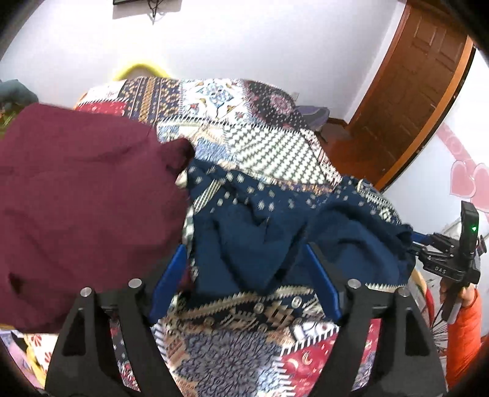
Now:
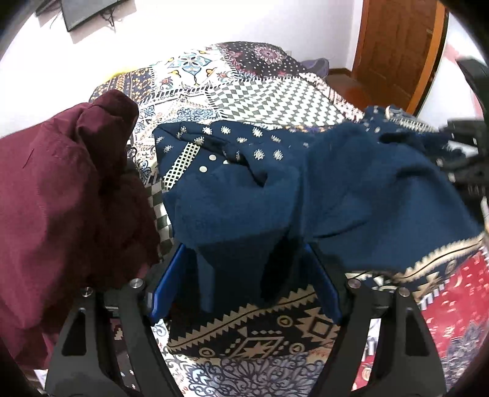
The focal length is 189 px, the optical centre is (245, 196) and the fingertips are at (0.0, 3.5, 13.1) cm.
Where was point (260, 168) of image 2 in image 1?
[260, 215]
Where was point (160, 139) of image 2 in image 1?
[193, 170]
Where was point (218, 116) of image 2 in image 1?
[233, 160]
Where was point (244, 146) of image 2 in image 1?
[251, 196]
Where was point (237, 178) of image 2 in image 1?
[243, 216]
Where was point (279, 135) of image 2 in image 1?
[274, 190]
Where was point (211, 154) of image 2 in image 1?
[226, 192]
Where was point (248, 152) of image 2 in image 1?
[254, 202]
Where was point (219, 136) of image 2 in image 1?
[236, 183]
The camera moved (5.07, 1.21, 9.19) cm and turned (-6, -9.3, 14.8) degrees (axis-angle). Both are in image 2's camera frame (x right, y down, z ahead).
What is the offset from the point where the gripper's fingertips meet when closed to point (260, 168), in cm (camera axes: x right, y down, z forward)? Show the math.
In image 1: (260, 215)
Lens distortion: small
With the camera's turn undone = (260, 215) rotated by (6, 9.3, -14.8) degrees = (293, 187)
Disparity in x = 293 - 260 = 33 px
Pixels from centre = 293 - 245 = 48 px
Depth = (focal length * move right - pixels from centre * move ahead) / disparity = (189 * 5.07 - 48 * 9.19) / 33 = (958.23 - 441.12) / 33 = 517.11 / 33 = 15.7 cm
Right of the camera = (x - centre x) * depth / focal length = (260 - 245) * 15.7 / 189 = 1.2 cm
Down from the camera = (y - centre y) * depth / focal length = (168 - 196) * 15.7 / 189 = -2.3 cm
From the fingertips = (right, down, depth) - fingertips = (1.2, -2.3, 15.7) - (0.0, 3.5, 13.1) = (1.2, -5.8, 2.6) cm
If I closed now, would that point be between the fingertips? no
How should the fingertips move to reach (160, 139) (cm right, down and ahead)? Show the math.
In image 1: (193, 170)
Lens distortion: too large to triangulate
Estimated depth ≈ 19.3 cm
Right of the camera ≈ -9.7 cm
Down from the camera ≈ -6.6 cm
From the fingertips = (right, down, depth) - fingertips = (-9.7, -6.6, 19.3) - (0.0, 3.5, 13.1) = (-9.7, -10.1, 6.2) cm
If I closed now, would that point be between the fingertips? no
